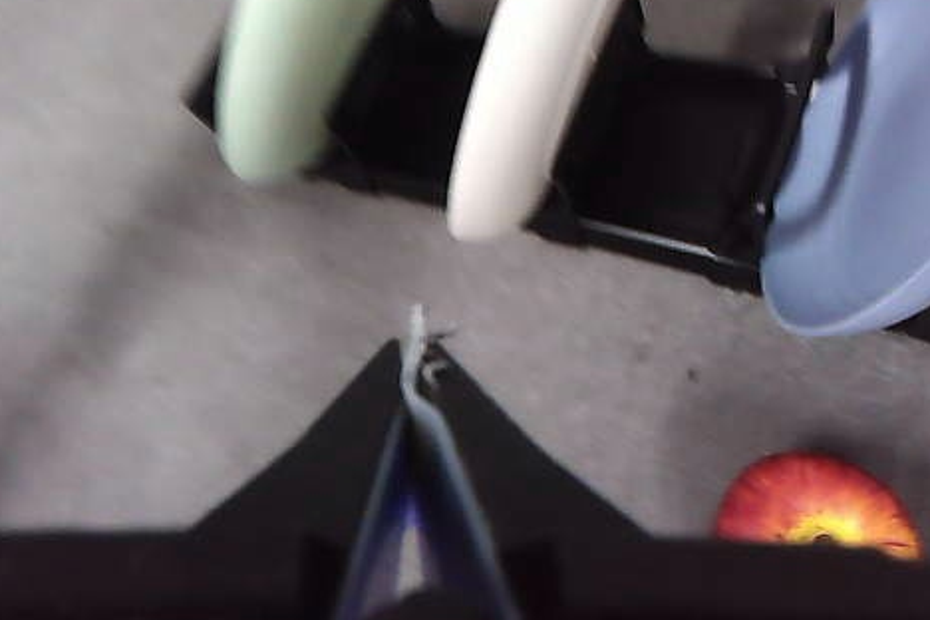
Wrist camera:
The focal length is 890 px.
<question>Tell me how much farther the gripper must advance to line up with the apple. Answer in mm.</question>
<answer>143 millimeters.</answer>
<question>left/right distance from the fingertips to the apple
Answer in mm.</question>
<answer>Right: 137 millimeters.</answer>
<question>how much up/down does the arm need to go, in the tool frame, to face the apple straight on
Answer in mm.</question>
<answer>Down: 144 millimeters.</answer>
